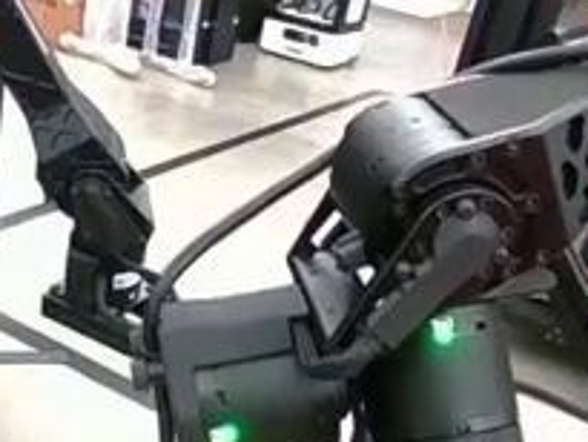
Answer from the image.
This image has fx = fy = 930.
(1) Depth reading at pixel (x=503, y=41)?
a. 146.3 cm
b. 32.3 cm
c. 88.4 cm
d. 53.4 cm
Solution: d. 53.4 cm
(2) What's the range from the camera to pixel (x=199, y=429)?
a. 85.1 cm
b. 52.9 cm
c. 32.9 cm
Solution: c. 32.9 cm
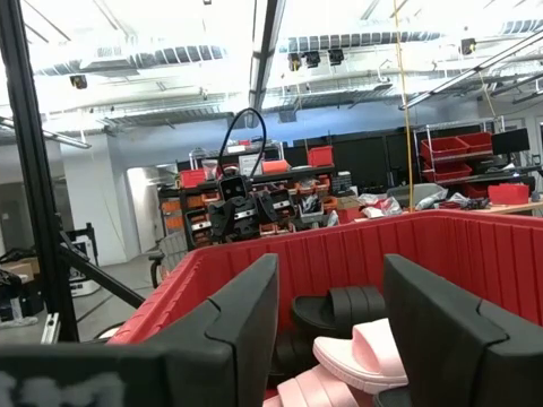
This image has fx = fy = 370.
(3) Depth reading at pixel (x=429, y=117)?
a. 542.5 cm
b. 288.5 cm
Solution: a. 542.5 cm
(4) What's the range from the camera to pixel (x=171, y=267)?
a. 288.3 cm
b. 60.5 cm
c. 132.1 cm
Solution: a. 288.3 cm
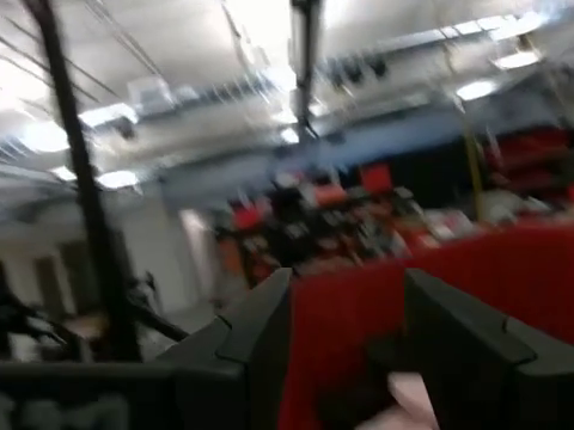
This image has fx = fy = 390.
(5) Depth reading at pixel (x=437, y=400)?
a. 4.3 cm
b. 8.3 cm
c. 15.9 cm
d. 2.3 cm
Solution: b. 8.3 cm
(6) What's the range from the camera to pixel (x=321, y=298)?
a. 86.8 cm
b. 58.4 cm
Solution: b. 58.4 cm
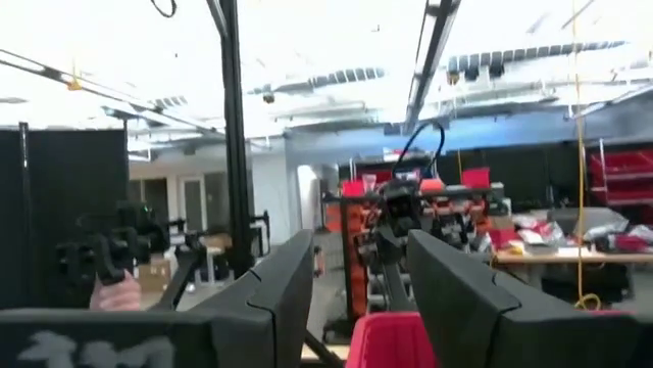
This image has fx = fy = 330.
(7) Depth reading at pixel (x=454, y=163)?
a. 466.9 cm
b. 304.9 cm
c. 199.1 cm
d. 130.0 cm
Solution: a. 466.9 cm
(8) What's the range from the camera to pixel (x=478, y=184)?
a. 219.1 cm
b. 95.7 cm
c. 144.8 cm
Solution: a. 219.1 cm
